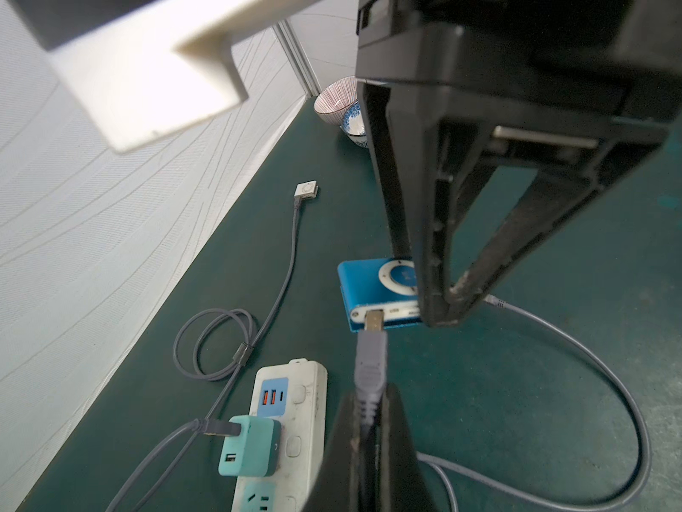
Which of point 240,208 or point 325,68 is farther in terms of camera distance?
point 325,68

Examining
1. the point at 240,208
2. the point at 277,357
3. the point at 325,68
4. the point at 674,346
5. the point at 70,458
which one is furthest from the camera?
the point at 325,68

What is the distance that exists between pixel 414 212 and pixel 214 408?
0.376 meters

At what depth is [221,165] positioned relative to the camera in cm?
60.5

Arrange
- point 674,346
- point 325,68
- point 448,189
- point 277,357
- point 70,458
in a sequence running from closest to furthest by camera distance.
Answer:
point 448,189, point 674,346, point 277,357, point 70,458, point 325,68

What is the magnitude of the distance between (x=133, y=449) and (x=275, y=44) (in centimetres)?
76.1

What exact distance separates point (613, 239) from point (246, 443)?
1.270 ft

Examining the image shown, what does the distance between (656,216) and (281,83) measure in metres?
0.726

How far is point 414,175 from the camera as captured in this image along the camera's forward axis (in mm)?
72

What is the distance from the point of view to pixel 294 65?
2.359 ft

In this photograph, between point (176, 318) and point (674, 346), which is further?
point (176, 318)

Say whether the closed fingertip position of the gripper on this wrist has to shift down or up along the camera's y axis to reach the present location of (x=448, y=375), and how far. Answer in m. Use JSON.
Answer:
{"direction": "down", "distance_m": 0.060}

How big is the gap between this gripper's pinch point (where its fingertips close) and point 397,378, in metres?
0.216

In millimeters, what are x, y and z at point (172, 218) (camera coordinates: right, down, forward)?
(-306, -66, 542)

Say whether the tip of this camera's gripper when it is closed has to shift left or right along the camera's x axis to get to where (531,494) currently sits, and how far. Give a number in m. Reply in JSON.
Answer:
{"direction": "right", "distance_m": 0.138}

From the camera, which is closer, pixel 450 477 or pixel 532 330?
pixel 450 477

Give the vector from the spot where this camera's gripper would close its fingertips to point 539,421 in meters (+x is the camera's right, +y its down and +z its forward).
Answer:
(0.158, 0.079, 0.133)

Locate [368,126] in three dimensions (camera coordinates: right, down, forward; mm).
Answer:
(11, -48, 111)

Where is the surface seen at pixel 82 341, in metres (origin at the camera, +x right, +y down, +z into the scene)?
(-0.390, 0.120, 0.460)

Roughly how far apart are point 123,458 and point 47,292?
236 mm

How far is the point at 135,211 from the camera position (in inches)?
19.40

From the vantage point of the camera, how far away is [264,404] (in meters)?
0.308

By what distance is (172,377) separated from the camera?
425 mm

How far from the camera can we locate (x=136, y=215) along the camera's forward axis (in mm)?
495

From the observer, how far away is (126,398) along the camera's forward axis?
442 millimetres

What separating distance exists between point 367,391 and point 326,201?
42.5cm

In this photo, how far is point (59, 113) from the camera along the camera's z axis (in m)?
0.404
